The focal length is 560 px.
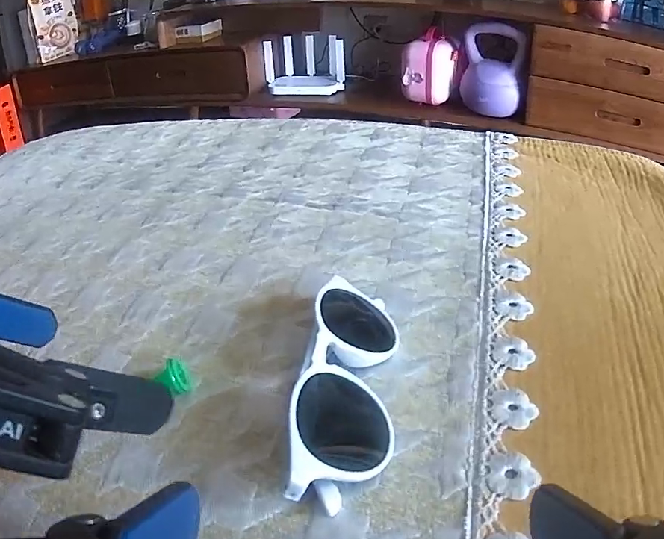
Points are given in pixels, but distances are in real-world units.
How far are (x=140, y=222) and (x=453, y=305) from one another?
0.227 metres

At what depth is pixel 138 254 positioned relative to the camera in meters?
0.340

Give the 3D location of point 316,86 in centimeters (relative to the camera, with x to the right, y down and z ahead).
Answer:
(-5.5, -58.6, 170.9)

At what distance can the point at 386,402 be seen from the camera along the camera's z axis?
228mm

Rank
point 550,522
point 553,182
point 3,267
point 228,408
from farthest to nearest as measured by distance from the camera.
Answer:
point 553,182
point 3,267
point 228,408
point 550,522

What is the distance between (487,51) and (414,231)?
1312mm

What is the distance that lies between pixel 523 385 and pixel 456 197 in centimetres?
18.0

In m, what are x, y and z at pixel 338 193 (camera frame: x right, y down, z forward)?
(0.004, -0.053, 0.389)

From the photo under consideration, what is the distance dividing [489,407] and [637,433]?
67 millimetres

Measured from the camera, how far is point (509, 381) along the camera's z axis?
0.761 feet

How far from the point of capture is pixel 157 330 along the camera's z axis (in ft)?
0.908

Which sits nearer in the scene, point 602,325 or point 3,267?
point 602,325

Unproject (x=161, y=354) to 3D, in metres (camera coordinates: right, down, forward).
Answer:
(-0.083, 0.039, 0.261)

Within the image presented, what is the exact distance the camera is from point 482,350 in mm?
249

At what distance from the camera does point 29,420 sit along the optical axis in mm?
109

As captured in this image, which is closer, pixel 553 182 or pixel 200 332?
pixel 200 332

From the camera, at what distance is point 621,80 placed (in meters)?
1.252

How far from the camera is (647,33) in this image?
48.93 inches

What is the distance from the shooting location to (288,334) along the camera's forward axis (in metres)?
0.267

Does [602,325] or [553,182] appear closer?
[602,325]

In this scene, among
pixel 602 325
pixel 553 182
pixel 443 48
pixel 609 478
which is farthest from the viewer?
pixel 443 48

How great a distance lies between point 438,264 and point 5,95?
230.0 cm

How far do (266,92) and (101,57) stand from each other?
669mm
